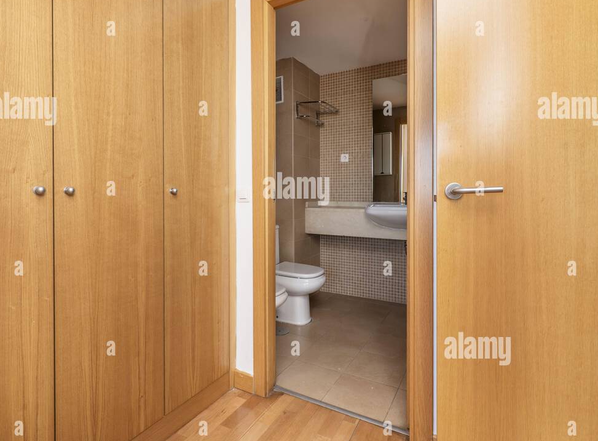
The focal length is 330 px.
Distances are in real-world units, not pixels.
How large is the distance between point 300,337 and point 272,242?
39.4 inches

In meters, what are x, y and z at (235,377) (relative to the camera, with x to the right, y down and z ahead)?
(-0.34, 0.84, 1.75)

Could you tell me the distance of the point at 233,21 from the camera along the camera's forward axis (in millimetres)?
1708

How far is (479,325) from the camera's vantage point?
1.09 meters

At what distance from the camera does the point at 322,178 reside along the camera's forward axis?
3435 millimetres

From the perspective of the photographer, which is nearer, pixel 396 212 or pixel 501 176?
pixel 501 176

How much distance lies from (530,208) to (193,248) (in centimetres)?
131

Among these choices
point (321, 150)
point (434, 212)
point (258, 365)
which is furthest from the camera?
point (321, 150)

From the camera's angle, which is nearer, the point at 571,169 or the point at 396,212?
the point at 571,169

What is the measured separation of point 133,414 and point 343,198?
8.31 ft

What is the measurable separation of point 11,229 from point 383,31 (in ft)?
8.68

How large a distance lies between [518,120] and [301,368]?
5.38ft

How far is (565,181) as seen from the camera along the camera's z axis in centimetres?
100

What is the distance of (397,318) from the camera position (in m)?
2.72

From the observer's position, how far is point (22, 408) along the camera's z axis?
3.04 ft

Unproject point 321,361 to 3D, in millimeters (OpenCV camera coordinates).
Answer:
(139, 865, 2006)

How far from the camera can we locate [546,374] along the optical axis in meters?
1.03

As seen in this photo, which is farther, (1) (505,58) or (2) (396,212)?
(2) (396,212)

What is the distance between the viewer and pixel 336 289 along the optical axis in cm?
342

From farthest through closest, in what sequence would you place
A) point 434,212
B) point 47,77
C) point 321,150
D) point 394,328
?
point 321,150 → point 394,328 → point 434,212 → point 47,77

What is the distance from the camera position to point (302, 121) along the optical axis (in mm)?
3122

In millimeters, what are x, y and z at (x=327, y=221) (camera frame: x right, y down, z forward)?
(265, 5, 2995)

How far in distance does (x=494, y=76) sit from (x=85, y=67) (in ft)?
4.39
